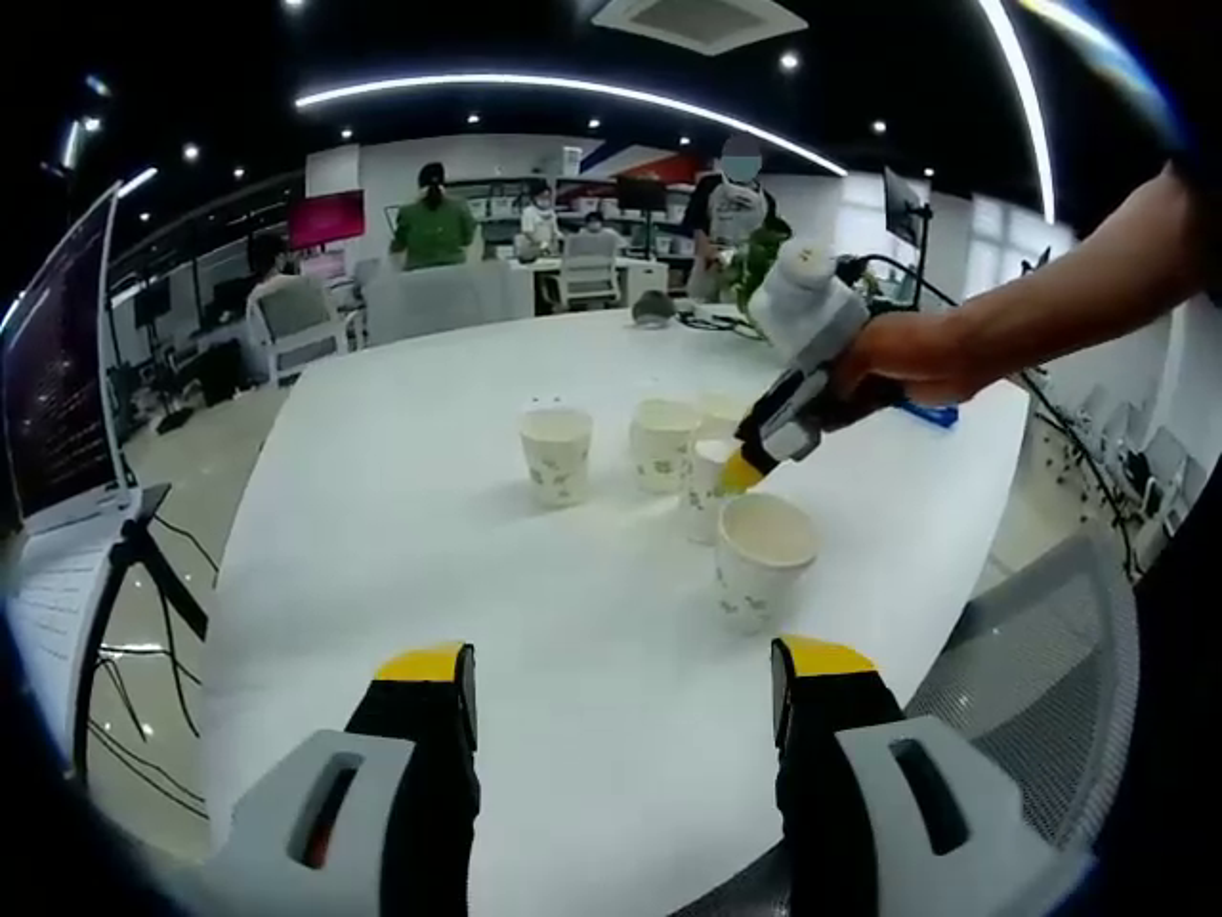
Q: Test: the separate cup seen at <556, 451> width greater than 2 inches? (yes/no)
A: Yes
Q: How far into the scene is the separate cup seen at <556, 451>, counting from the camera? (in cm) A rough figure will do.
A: 37 centimeters or so.
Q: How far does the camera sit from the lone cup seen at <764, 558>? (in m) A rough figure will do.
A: About 0.26 meters from the camera.
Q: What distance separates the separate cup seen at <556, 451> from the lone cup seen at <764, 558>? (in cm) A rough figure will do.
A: Best guess: 21 centimeters.
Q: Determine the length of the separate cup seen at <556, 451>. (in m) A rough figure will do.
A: Roughly 0.11 meters.
